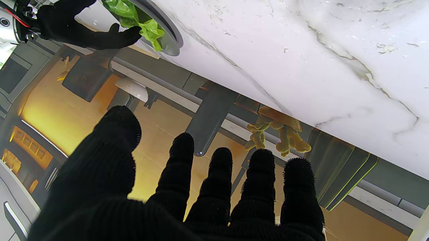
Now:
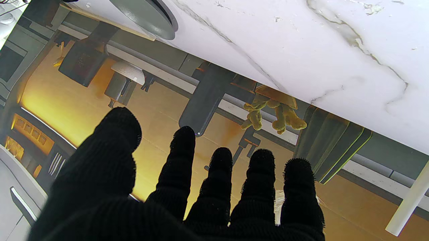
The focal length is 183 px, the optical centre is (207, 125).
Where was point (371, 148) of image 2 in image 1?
[378, 174]
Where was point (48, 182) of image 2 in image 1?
[43, 198]
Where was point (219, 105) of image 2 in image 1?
[222, 125]
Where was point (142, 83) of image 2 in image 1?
[145, 100]
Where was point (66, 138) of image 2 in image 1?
[65, 153]
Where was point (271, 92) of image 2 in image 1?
[275, 113]
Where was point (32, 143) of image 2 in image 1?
[30, 157]
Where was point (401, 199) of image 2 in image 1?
[410, 229]
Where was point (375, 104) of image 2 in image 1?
[383, 133]
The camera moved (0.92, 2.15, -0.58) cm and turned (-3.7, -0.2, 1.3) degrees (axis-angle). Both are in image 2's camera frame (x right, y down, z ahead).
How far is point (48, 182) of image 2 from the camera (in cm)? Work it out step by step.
Match in image 1: (43, 198)
Lens distortion: small
With the camera's turn undone = (43, 198) rotated by (3.7, 0.2, -1.3) degrees = (50, 188)
Disparity in y = 188 - 182 = 6 px, too small to triangulate
Depth: about 67.3 cm
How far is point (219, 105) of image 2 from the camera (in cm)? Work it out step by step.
Match in image 1: (222, 125)
Lens distortion: small
With the camera's turn undone = (222, 125) rotated by (3.7, 0.2, -1.3) degrees = (223, 113)
Disparity in y = 113 - 105 = 8 px, too small to triangulate
Depth: about 52.7 cm
